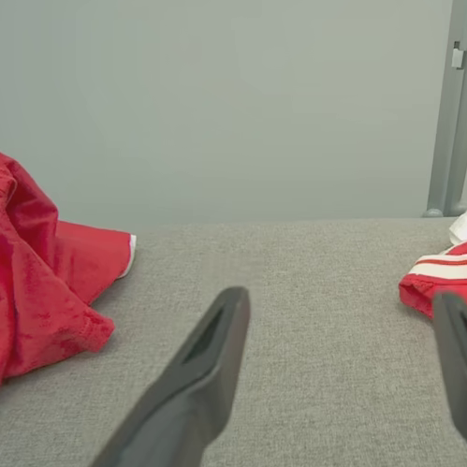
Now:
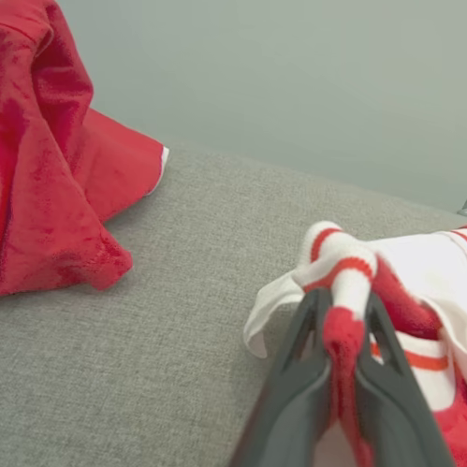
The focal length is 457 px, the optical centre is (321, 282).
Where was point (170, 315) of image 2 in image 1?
[151, 357]
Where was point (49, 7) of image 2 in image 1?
[9, 165]
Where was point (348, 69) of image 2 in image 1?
[285, 123]
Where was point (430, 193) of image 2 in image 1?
[393, 204]
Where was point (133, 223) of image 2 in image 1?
[116, 298]
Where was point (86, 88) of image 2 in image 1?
[51, 210]
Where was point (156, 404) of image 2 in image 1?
hidden
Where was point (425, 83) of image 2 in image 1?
[354, 114]
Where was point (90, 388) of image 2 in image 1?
[98, 420]
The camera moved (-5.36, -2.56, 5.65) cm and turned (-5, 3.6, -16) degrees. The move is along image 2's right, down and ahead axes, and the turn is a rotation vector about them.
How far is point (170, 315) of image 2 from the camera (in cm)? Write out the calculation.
Same point in image 1: (151, 357)
Lens distortion: small
Corrected for the turn = (151, 357) rotated by (5, -3.6, 16) degrees = (110, 264)
Parallax in x = 110 − 170 = -60 px
Pixels from centre = 110 − 321 = -211 px
Depth = (focal length × move right − pixels from centre × move ahead) / parallax = (457 × (-5.36) − (-211) × 5.65) / (-60) = (-2449.52 − (-1192.15)) / (-60) = -1257.37 / (-60) = 21.0 cm
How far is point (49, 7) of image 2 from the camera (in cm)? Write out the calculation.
Same point in image 1: (9, 165)
Lens distortion: too large to triangulate
Estimated depth ≈ 17.0 cm
